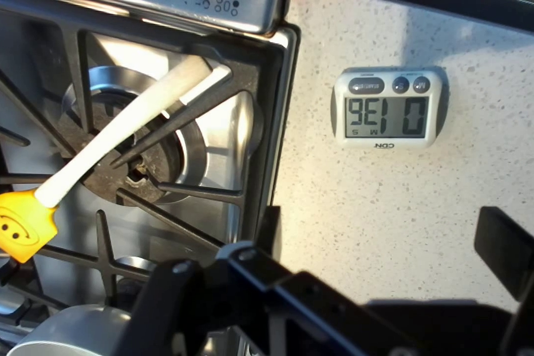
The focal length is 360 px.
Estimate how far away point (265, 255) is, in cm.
11.5
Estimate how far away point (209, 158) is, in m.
0.37
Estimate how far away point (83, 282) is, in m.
0.44
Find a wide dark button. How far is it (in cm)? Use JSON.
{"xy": [368, 84], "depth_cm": 26.6}
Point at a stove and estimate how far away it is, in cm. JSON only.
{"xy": [170, 199], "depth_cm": 38.3}
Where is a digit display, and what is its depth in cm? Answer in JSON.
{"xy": [390, 117], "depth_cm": 27.6}
